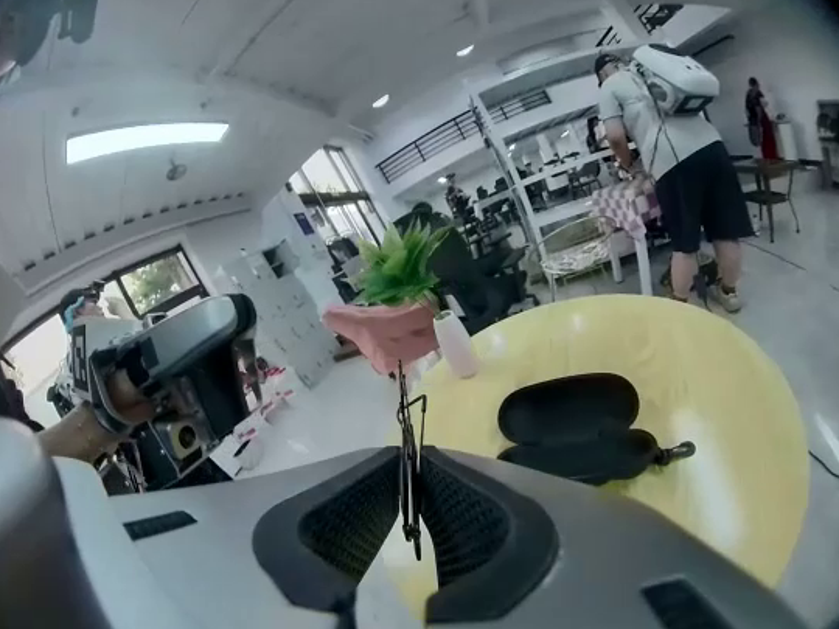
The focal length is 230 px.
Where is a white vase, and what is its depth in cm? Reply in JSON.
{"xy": [451, 334], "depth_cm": 39.9}
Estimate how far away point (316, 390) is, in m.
2.743
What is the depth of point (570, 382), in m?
0.249
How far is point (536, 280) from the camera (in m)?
2.321
